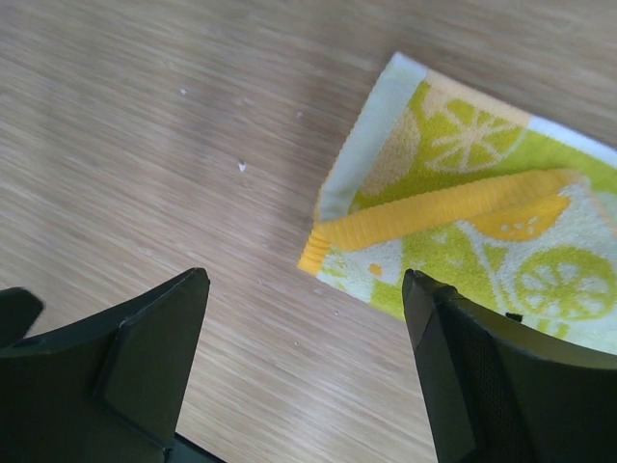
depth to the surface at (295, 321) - 10.8 inches
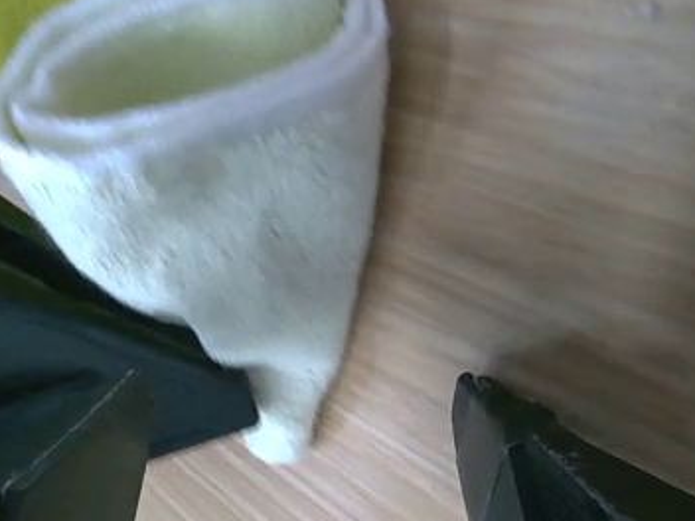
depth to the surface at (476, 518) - 5.3 inches
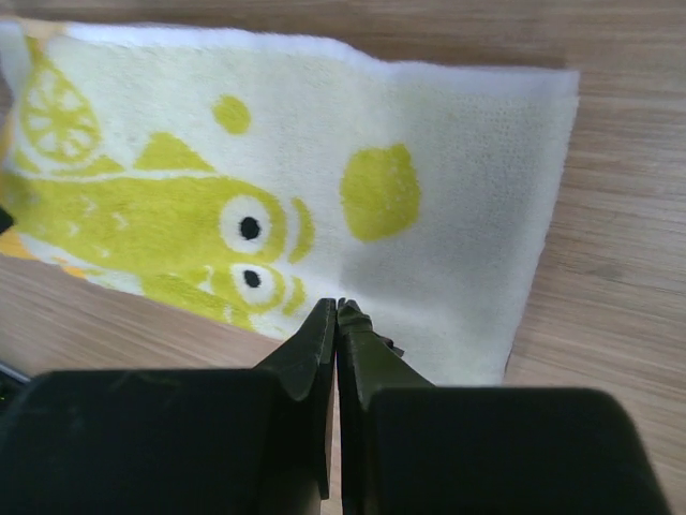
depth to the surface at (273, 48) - 5.3 inches
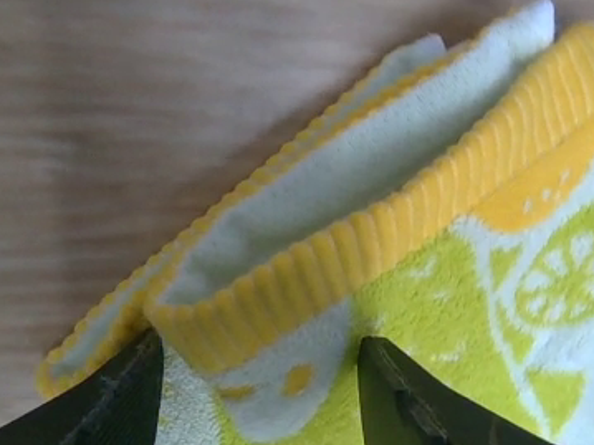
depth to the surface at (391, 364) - 4.7 inches
